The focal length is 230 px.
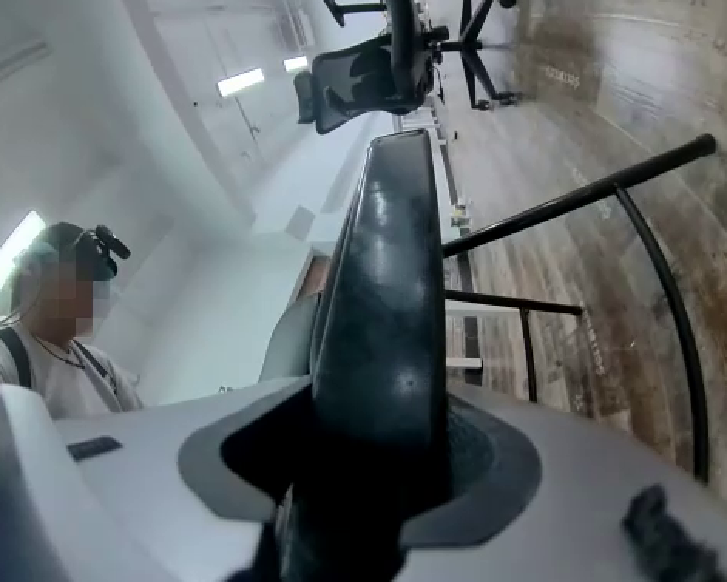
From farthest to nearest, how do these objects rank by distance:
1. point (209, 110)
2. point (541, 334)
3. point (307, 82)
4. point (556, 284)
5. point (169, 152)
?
1. point (209, 110)
2. point (169, 152)
3. point (307, 82)
4. point (541, 334)
5. point (556, 284)

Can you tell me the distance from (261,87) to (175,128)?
336.8 centimetres

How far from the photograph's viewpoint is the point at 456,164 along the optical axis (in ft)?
8.074

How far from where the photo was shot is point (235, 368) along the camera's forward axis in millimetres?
1598

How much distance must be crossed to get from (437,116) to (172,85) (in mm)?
4604

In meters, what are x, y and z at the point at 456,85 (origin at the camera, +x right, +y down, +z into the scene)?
(0.947, -1.991, 1.709)

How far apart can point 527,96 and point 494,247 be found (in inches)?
30.76

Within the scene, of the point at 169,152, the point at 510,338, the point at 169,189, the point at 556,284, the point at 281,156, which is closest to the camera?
the point at 556,284

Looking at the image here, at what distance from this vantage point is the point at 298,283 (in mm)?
2001

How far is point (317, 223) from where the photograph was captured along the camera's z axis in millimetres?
2284

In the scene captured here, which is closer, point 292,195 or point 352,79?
point 352,79

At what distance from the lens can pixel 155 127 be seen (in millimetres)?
1295

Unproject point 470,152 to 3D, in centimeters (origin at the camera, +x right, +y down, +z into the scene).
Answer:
(88.5, -111.1, 161.5)

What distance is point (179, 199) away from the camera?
1.998 m

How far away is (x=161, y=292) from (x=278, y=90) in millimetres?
4729

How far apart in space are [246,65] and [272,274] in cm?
425.5

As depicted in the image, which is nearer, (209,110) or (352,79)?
(352,79)

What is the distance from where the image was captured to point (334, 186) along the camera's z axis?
2.817 m

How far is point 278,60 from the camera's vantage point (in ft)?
11.675

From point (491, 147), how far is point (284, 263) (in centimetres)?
188.8

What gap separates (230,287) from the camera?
2091 mm

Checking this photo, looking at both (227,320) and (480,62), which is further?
(227,320)

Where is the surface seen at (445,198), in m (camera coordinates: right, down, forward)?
(0.928, -1.021, 2.413)
